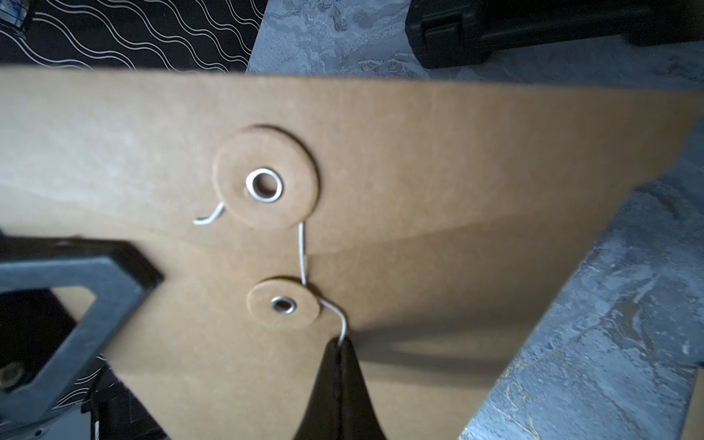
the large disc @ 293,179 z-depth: 5.5 centimetres
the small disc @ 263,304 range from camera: 7.9 centimetres
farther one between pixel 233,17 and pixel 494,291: Pixel 233,17
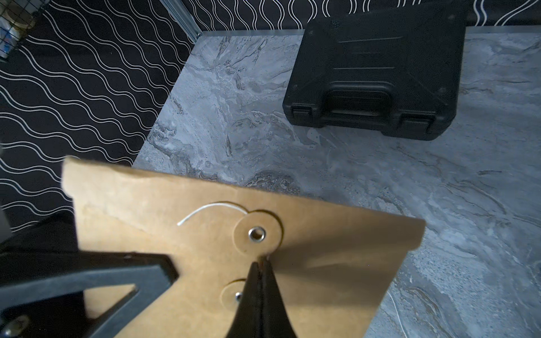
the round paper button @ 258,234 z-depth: 9.5 centimetres
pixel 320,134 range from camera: 36.0 centimetres
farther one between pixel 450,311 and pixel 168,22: Pixel 168,22
